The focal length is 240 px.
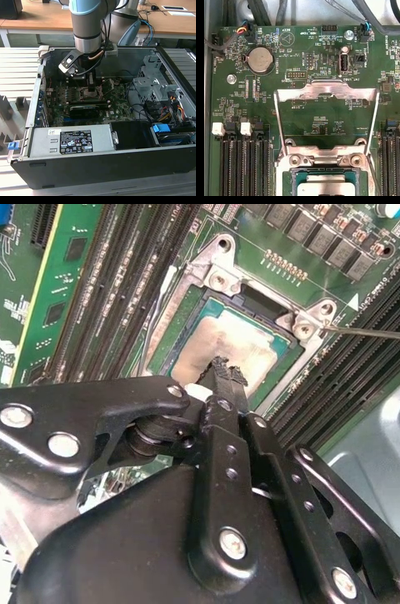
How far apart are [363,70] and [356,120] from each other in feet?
0.136

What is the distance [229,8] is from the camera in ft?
0.712

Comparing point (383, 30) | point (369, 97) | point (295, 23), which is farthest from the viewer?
point (295, 23)

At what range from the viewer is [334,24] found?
21.0cm

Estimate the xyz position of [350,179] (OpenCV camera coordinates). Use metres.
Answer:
(0.036, 0.060, 0.169)

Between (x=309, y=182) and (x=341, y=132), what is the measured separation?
4.5cm

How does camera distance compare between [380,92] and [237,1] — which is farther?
[237,1]

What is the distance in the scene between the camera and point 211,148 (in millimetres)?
184

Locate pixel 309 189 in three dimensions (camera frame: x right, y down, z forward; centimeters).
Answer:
(0.6, 6.7, 16.8)

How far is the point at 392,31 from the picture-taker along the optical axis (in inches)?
7.04

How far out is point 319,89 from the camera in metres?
0.142

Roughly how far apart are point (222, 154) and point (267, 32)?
0.103 metres

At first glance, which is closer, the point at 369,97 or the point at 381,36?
the point at 369,97

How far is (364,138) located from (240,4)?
160 millimetres

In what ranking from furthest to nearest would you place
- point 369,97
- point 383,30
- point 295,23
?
point 295,23, point 383,30, point 369,97

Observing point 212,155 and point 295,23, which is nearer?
point 212,155

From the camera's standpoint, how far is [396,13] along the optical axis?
19.8 cm

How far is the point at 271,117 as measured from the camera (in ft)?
0.612

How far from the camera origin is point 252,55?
0.621ft

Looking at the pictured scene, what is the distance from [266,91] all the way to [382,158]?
10.5 cm

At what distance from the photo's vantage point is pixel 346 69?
176mm

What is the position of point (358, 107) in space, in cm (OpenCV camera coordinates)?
(4.5, 0.7, 18.3)

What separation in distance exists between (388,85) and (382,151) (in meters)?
0.051
